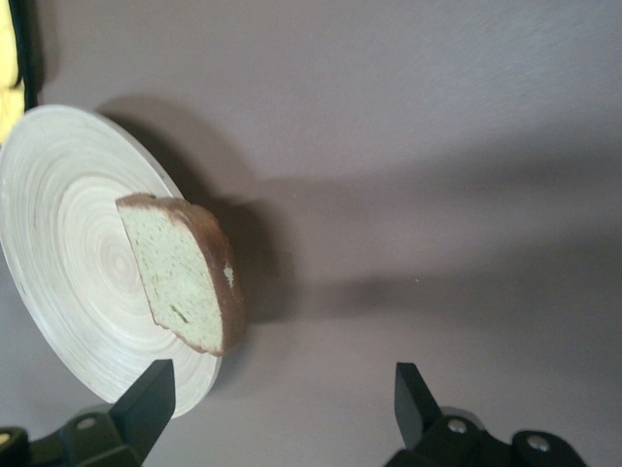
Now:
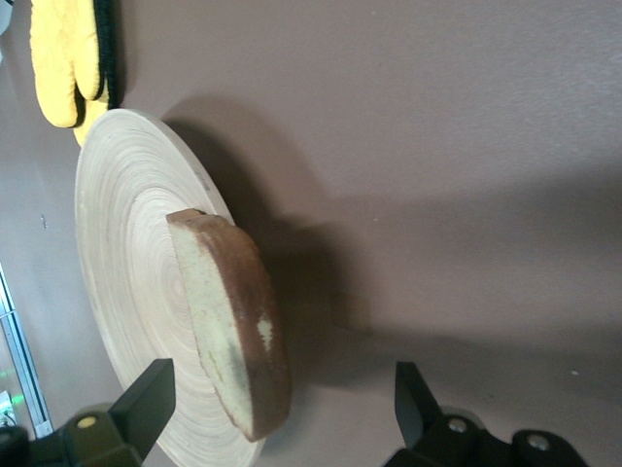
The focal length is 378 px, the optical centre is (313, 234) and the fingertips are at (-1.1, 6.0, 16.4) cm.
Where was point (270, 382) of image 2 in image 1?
[234, 309]
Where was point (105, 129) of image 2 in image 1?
[34, 123]
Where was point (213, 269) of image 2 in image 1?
[186, 236]
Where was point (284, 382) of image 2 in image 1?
[242, 309]
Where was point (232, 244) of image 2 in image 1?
[199, 217]
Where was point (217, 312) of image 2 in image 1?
[187, 268]
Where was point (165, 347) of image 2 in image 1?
[108, 319]
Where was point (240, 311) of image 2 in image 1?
[212, 262]
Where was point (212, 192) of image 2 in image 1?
[165, 178]
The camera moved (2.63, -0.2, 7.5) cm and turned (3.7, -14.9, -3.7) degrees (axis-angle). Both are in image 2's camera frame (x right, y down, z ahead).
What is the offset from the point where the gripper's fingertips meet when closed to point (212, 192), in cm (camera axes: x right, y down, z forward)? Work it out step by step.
Same point in image 1: (165, 178)
Lens distortion: small
Without the rotation = (165, 178) rotated by (-3.7, 14.9, 3.7) degrees = (274, 200)
Shift in x = 274 - 212 = 62 px
Pixels from centre = 274 - 313 = -39 px
Depth = (focal length · move right - pixels from centre · move ahead) / shift = (378 · 2.63 - (-39) · 7.5) / 62 = (994.14 - (-292.5)) / 62 = 1286.64 / 62 = 20.8 cm
Right of the camera = (x - centre x) · depth / focal length = (212 - 313) · 20.8 / 378 = -5.6 cm
Down from the camera = (y - centre y) · depth / focal length = (192 - 234) · 20.8 / 378 = -2.3 cm
Offset = (right, down, depth) - fingertips = (-5.6, -2.3, 20.8) - (-1.1, 6.0, 16.4) = (-4.5, -8.3, 4.4) cm
Between the fingers? no
